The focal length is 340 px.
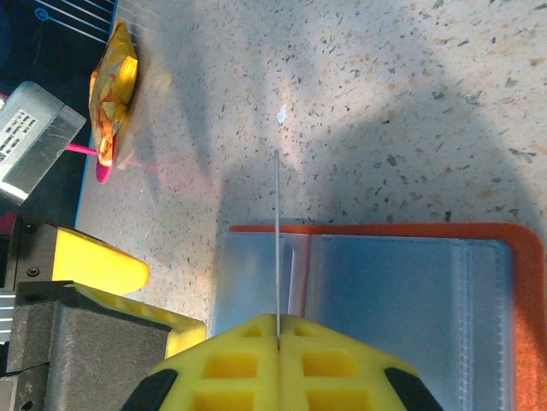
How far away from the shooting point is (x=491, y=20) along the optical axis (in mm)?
105

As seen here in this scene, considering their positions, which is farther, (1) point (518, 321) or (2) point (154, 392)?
(1) point (518, 321)

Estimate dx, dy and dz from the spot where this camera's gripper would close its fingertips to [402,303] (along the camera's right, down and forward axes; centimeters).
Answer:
(3.9, -0.5, 1.1)

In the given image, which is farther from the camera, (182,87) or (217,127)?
(182,87)

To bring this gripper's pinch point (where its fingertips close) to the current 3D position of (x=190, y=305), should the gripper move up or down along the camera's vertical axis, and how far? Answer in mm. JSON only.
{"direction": "down", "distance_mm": 28}

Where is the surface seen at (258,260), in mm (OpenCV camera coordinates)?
(-7, 24, 155)

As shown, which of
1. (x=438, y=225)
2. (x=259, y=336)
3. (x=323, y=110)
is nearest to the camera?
(x=259, y=336)

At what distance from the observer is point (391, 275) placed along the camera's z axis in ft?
0.355

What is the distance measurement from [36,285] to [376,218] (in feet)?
0.387

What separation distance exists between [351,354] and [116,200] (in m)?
0.365

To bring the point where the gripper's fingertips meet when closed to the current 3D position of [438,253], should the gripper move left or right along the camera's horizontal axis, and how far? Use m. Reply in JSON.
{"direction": "right", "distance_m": 0.047}

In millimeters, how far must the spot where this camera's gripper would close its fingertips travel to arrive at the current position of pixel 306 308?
45

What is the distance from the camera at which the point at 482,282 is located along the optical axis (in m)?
0.089

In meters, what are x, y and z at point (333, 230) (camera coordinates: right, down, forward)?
(0.024, 0.009, 0.137)

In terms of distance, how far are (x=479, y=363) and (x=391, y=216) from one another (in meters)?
0.052

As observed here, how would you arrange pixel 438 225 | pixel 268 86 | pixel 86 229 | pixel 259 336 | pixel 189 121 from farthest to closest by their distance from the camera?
pixel 86 229 → pixel 189 121 → pixel 268 86 → pixel 438 225 → pixel 259 336

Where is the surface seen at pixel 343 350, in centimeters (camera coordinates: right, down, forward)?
(1.4, 3.0, 7.0)

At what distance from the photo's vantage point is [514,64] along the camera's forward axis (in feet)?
0.322

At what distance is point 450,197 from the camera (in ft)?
0.349

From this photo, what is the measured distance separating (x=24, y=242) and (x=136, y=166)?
0.168 metres

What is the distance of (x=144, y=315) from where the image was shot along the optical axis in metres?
0.120

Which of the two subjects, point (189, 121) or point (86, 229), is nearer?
point (189, 121)

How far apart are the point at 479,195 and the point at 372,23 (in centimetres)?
8.7

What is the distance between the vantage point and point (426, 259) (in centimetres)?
10.1

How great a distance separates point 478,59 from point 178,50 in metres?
0.269

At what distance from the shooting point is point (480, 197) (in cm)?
10.0

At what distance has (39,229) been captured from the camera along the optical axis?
0.190 meters
